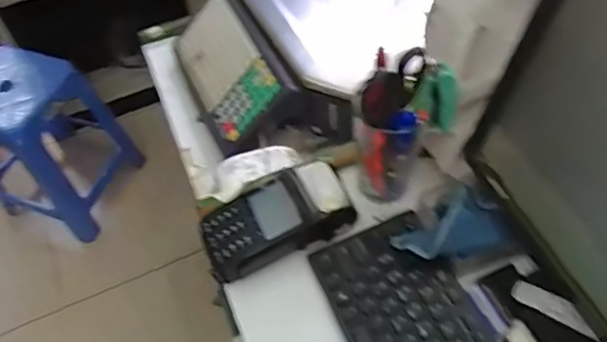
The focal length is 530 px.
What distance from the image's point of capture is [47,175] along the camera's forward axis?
5.197ft

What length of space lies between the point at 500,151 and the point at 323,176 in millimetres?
187

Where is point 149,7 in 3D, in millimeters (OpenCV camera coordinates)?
(-530, -565, 1814)

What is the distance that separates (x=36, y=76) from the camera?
4.629ft

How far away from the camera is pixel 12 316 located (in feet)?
4.73

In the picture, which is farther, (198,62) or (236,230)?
(198,62)

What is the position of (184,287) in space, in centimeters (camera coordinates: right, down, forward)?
(-33.6, 33.1, 149.0)

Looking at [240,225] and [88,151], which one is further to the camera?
[88,151]

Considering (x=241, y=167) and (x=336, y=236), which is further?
(x=241, y=167)

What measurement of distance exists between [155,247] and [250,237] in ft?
3.62

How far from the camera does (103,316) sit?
146.2 cm

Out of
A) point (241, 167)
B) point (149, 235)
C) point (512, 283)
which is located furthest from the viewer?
point (149, 235)

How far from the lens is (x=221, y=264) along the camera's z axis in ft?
1.77

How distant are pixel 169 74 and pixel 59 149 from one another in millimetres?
1155

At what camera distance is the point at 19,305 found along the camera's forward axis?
1465 mm

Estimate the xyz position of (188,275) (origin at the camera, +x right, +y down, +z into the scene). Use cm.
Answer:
(-32.8, 29.9, 150.3)

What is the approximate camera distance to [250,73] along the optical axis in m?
0.79

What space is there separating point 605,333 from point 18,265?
156.4 centimetres

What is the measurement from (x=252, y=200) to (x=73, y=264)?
3.970ft

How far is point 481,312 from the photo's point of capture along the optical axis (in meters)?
0.50

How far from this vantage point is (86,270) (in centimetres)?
154.7

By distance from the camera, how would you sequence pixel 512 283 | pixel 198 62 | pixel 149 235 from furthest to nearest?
pixel 149 235 → pixel 198 62 → pixel 512 283

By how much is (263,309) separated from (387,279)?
12.7 cm
